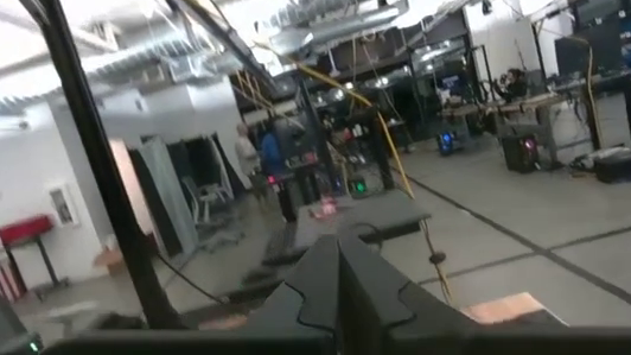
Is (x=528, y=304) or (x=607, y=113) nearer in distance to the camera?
(x=528, y=304)

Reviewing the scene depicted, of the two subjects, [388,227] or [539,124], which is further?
[539,124]

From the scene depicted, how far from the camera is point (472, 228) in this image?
3.694m

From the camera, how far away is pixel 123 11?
4.208 m

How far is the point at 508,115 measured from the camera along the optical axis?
5.353m

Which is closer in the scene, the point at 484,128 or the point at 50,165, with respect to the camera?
the point at 50,165

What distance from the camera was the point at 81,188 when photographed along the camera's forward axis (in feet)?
17.403

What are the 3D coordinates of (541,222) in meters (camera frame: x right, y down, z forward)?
(1.965, 0.395, 3.395)

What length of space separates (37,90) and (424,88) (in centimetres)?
532.0

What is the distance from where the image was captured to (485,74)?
222.65 inches

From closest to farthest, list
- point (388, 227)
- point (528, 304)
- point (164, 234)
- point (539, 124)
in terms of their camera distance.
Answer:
point (528, 304) → point (388, 227) → point (539, 124) → point (164, 234)

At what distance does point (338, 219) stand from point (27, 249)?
17.709ft

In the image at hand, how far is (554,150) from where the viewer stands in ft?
15.575

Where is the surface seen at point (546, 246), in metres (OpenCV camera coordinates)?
(1.759, 0.527, 2.973)

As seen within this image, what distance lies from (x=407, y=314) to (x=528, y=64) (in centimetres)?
621.9

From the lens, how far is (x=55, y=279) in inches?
203.22

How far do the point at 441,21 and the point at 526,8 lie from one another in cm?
111.3

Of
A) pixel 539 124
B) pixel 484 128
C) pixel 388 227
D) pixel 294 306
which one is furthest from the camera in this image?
pixel 484 128

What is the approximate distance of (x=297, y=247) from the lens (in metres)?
1.271

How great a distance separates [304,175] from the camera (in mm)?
4199

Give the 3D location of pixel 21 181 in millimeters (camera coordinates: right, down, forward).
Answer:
(-3879, 48, 4877)

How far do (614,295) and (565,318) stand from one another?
359 millimetres

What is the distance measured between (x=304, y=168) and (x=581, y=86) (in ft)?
10.094
